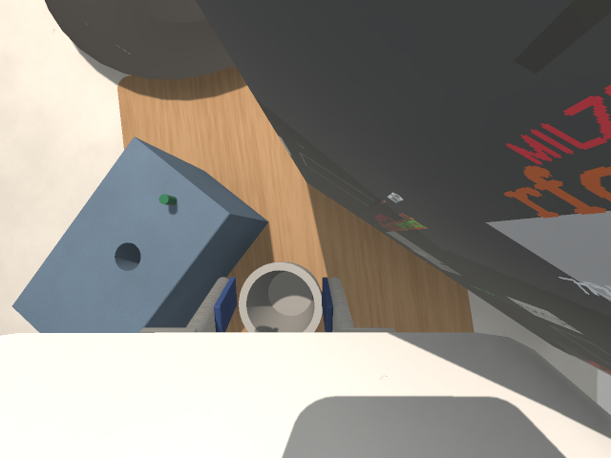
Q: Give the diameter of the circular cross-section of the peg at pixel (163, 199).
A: 0.5cm.
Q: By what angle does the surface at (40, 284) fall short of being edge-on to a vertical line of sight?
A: 90°.
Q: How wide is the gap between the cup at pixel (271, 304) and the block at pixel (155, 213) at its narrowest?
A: 1.9cm.
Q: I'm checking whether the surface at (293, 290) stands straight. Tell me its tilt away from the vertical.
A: 90°.
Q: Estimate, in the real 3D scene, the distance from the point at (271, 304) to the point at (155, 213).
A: 10.1cm.
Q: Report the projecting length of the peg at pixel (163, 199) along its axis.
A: 0.7cm.
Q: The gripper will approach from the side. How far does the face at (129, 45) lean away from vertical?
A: 78°.
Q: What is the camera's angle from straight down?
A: 7°.
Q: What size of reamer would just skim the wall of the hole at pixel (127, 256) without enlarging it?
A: 1.4cm.
